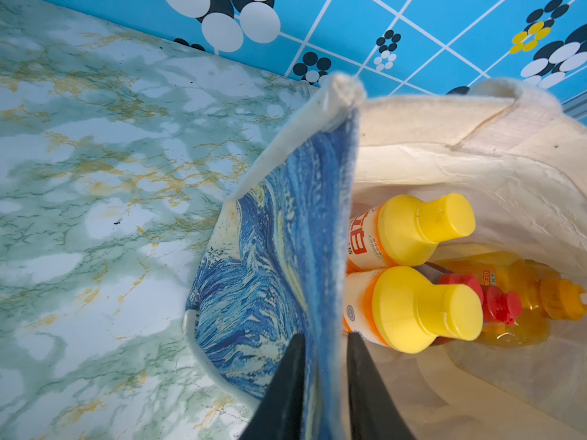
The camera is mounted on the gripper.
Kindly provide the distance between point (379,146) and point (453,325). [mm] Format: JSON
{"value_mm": 109}
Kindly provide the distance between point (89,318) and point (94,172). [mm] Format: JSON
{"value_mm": 140}
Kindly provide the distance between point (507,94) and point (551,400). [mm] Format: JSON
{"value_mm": 304}
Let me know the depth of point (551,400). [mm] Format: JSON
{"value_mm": 224}
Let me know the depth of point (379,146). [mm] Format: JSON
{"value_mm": 104}
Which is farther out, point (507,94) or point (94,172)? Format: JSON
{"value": "point (94,172)"}
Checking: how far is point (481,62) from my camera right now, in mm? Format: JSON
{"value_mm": 411}
